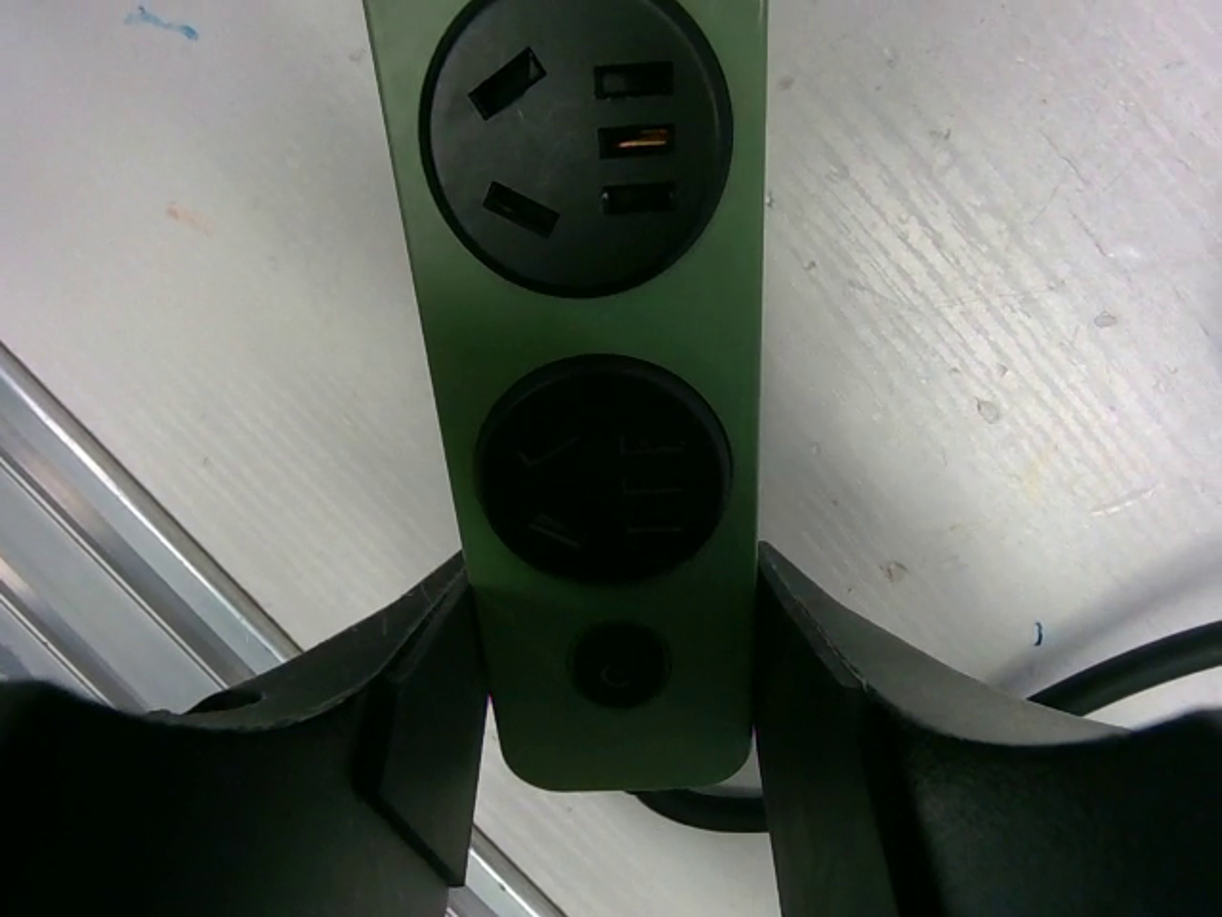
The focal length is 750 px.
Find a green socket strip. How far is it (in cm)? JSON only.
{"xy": [579, 138], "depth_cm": 9.1}
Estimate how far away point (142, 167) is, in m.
0.157
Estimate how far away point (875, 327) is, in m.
0.140
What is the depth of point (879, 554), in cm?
15.0
